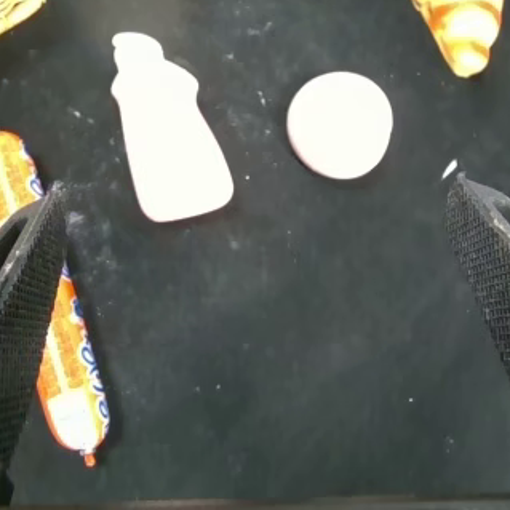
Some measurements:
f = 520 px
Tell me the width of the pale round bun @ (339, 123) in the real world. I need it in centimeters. 6.7cm.
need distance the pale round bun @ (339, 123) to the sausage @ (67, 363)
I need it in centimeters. 21.1cm.
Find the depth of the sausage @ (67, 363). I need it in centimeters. 23.9cm.
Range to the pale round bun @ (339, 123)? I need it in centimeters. 32.3cm.
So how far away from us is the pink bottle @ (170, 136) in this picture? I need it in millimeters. 292mm.
